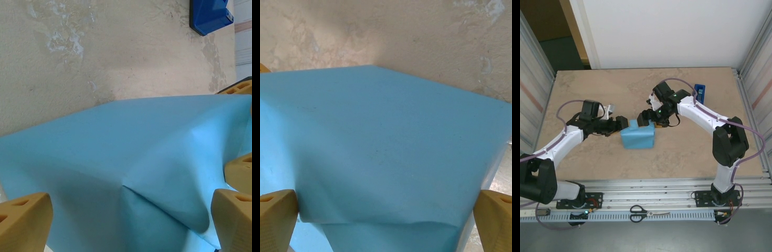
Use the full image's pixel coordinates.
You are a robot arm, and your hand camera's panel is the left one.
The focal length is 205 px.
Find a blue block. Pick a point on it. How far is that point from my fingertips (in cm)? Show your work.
Where the fingertips would meet: at (129, 199), depth: about 9.4 cm
Blue block: at (211, 13), depth: about 37.9 cm
Ahead = object depth - fingertip depth = 37.9 - 9.4 = 28.5 cm
Right of the fingertips: about 15.4 cm
Down from the fingertips: about -24.2 cm
Total distance = sqrt(ahead^2 + right^2 + down^2) = sqrt(28.5^2 + 15.4^2 + (-24.2)^2) = 40.4 cm
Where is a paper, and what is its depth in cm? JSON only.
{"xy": [135, 157], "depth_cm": 8.2}
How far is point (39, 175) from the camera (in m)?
0.110
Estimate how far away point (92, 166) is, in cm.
8.4
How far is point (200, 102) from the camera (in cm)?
14.6
